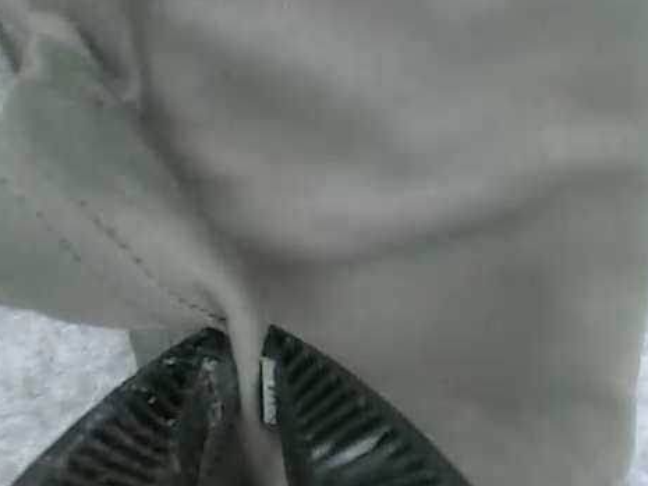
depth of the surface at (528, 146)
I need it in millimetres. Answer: Roughly 141mm.
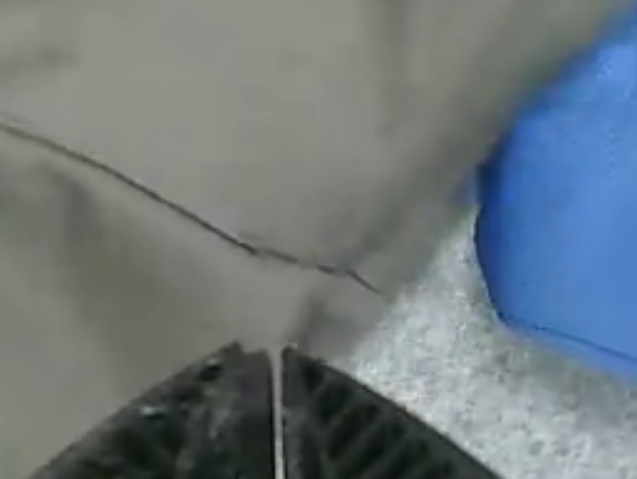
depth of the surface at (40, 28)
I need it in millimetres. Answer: Roughly 172mm.
